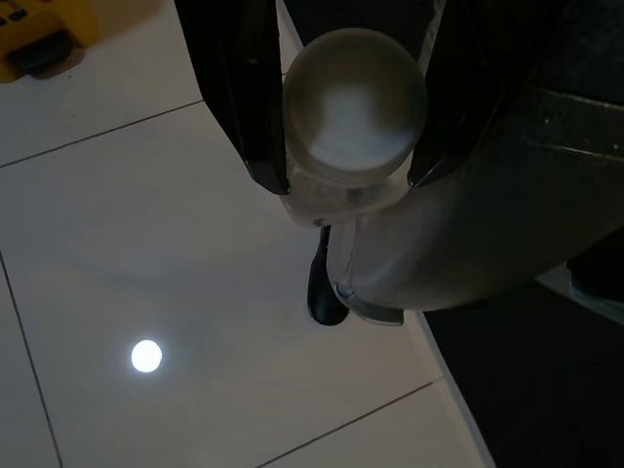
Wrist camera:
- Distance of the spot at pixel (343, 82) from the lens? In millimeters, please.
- approx. 91 mm
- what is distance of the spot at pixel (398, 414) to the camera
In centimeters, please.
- approx. 57.3 cm
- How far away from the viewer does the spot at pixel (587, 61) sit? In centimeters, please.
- approx. 7.3 cm
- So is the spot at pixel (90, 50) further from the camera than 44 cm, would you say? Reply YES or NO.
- YES
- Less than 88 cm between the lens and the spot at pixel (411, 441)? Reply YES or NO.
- YES
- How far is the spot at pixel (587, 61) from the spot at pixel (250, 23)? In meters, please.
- approx. 0.063 m
